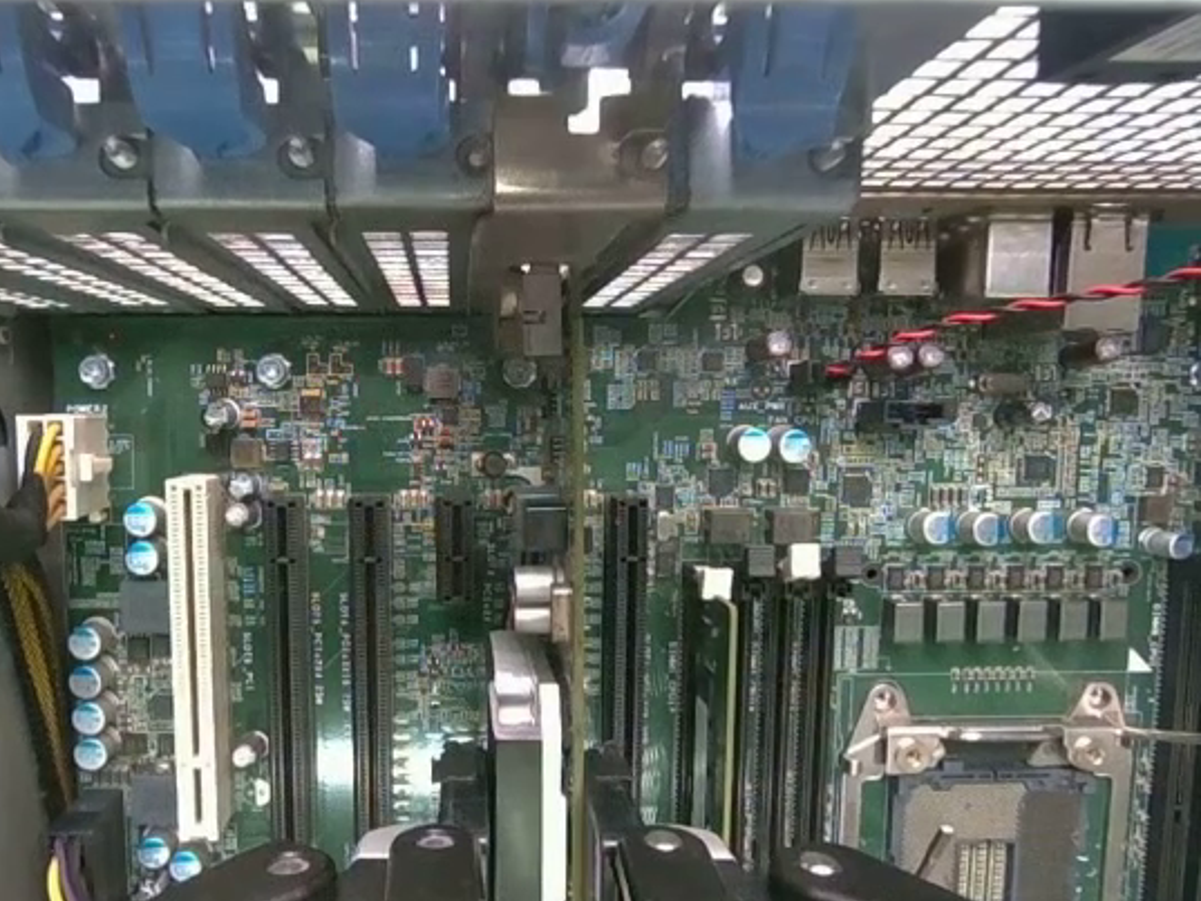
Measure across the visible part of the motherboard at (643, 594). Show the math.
True size ≈ 27.7 cm
Edge pixels: (67, 560), (1167, 625)
Apparent size = √((1167 − 67)² + (625 − 560)²) = 1102 px
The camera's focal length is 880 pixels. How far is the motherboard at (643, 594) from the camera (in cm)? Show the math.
Depth = focal length × true size / apparent size = 880 × 27.7 / 1102 = 22.1 cm
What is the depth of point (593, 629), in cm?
21.6
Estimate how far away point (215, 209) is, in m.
0.104
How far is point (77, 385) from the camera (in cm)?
20.9
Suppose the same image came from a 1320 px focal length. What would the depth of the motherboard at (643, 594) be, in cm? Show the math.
Depth = focal length × true size / apparent size = 1320 × 27.7 / 1102 = 33.2 cm
